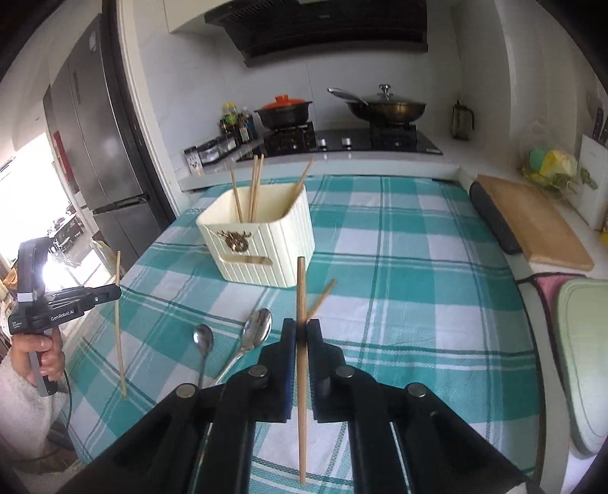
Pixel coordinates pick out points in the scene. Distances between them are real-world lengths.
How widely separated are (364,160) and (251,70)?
919mm

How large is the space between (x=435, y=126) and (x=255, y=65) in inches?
38.99

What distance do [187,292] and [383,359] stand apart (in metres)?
0.359

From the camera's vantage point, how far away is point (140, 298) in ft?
1.381

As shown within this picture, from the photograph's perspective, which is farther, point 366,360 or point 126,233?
point 126,233

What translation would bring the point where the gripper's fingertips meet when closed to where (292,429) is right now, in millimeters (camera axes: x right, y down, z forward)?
(-9, 150, 84)

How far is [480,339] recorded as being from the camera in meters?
0.236

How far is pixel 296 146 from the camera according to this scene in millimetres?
844

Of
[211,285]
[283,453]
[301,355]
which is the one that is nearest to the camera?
[301,355]

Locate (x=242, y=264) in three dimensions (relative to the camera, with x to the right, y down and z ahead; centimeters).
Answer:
(-9.2, 0.3, 36.9)

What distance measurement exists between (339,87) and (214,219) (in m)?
1.014

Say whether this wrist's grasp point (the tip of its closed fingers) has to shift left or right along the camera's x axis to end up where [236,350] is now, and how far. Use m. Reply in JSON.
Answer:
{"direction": "left", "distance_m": 0.091}

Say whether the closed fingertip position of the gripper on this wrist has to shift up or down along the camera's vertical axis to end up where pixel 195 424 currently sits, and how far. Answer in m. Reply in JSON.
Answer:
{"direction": "down", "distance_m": 0.017}

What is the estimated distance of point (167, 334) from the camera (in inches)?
13.43

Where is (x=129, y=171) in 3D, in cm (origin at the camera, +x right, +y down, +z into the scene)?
(-77.4, -41.5, 79.0)

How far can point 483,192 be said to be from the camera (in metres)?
0.397

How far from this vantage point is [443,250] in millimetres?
373

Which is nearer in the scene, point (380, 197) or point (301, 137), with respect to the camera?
point (380, 197)

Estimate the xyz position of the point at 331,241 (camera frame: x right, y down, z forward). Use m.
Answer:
(0.061, -0.040, 0.451)

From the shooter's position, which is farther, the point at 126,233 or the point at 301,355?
the point at 126,233

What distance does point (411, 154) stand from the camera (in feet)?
2.049

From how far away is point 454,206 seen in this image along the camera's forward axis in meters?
0.474

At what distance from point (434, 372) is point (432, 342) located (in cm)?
4.3

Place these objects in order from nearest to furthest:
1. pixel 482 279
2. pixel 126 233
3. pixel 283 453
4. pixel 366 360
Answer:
pixel 283 453
pixel 366 360
pixel 482 279
pixel 126 233

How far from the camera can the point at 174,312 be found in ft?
1.238

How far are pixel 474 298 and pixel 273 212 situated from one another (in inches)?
14.74

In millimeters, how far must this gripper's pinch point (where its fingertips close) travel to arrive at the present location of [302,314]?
8
